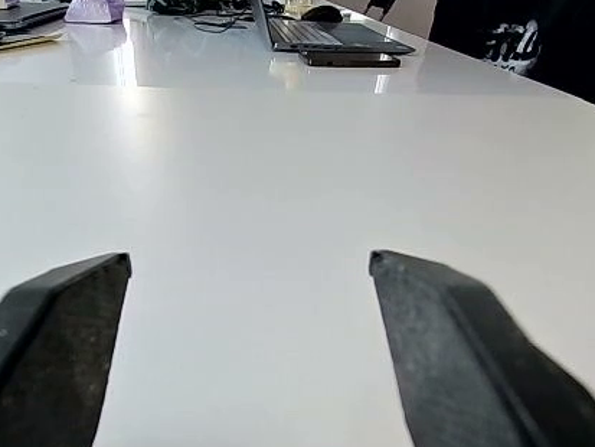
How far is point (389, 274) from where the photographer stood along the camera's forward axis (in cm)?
9.4

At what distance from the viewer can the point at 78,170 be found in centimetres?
27.9

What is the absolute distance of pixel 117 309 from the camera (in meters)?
0.094

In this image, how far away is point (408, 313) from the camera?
8.4 cm

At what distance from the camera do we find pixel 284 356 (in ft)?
0.524

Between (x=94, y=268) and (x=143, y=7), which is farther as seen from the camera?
(x=143, y=7)

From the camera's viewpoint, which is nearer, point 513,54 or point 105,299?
point 105,299

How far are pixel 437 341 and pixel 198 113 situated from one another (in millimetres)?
356

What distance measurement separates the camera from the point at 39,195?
0.248 m

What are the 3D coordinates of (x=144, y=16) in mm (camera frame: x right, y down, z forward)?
(-327, -441, 929)

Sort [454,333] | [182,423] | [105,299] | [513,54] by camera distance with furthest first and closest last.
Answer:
1. [513,54]
2. [182,423]
3. [105,299]
4. [454,333]

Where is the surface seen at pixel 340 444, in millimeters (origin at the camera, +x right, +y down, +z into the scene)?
(13, 67, 133)

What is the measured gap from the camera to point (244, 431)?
5.27 inches

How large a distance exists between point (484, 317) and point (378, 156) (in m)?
0.278

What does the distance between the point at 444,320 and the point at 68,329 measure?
6.1 cm

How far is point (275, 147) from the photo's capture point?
0.335 metres

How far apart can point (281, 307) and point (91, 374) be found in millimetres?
108

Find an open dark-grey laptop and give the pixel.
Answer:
(333, 38)
